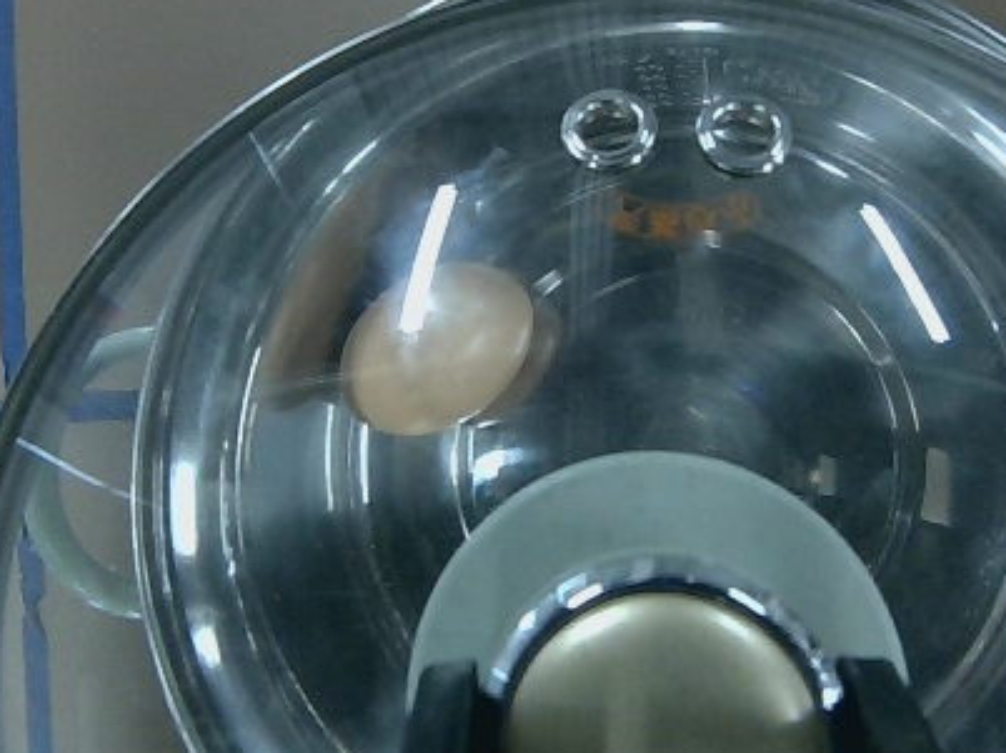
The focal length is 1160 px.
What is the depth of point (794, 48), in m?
0.246
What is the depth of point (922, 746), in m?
0.127
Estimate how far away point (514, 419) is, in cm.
32.0
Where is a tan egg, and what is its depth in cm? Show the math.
Position in the image: (426, 363)
Endpoints: (345, 389), (534, 308)
Size in the image = sqrt((534 - 345)^2 + (389 - 308)^2) = 206 px
True size ≈ 5.4 cm
Distance = focal length * true size / size in the image = 1160 * 5.4 / 206 = 30.4 cm
